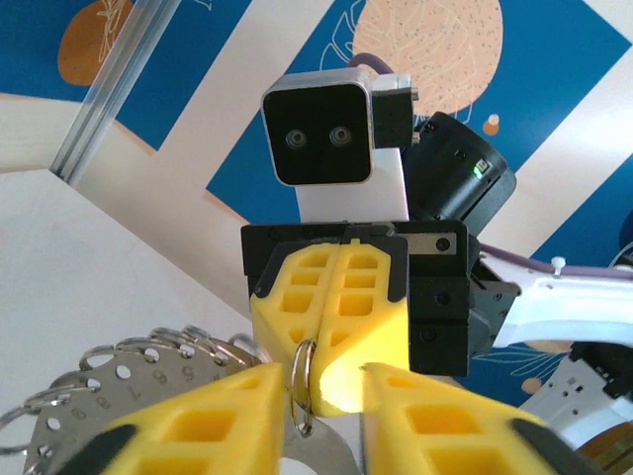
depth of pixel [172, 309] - 60 cm
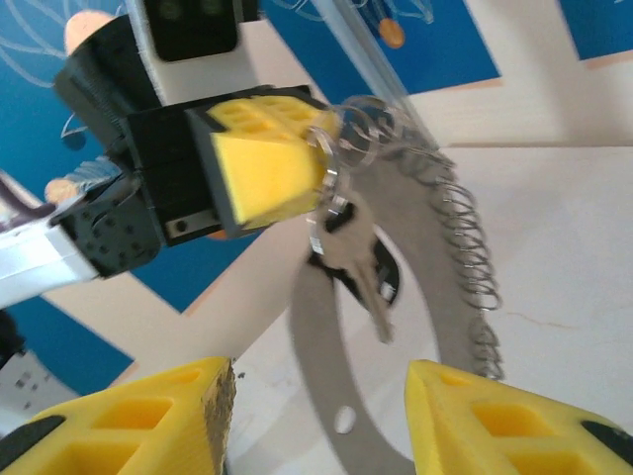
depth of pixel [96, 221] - 27 cm
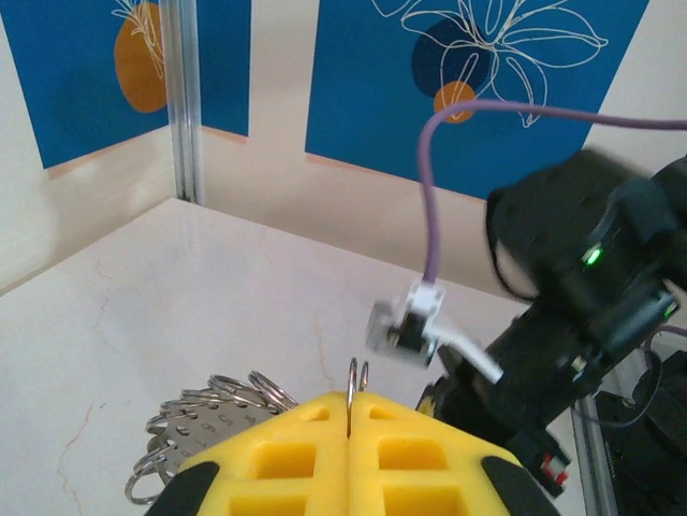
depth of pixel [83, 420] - 41 cm
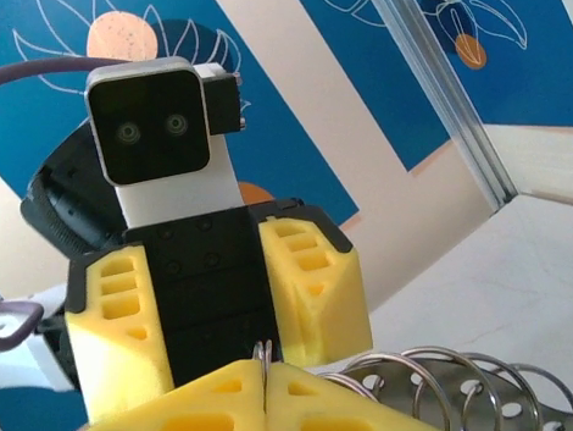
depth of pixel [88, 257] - 16 cm
